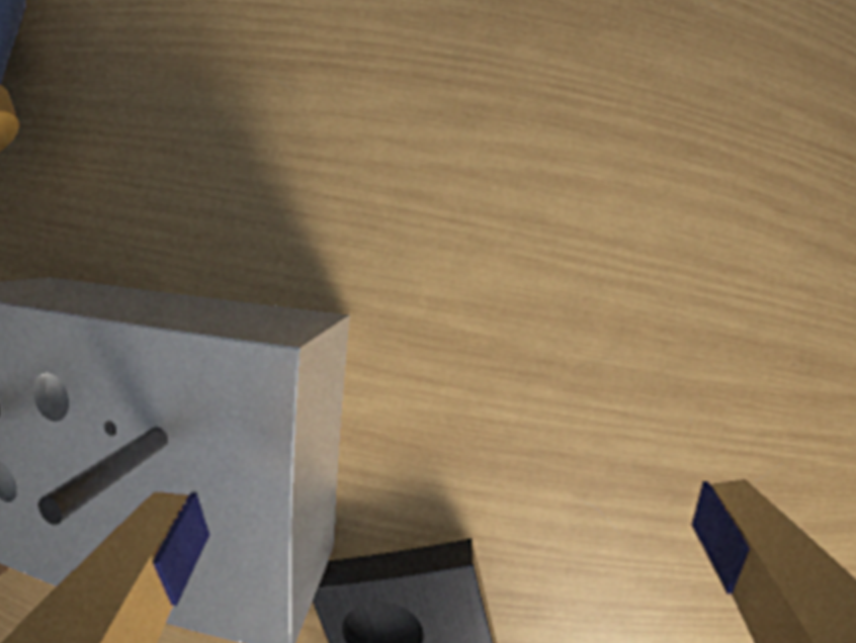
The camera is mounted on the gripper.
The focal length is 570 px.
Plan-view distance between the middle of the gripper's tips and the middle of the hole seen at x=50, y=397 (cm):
10.5
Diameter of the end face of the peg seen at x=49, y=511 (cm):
0.6
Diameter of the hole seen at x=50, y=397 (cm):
1.3
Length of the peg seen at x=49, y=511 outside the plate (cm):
4.5
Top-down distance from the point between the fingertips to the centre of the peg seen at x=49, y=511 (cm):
7.1
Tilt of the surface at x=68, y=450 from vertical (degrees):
90
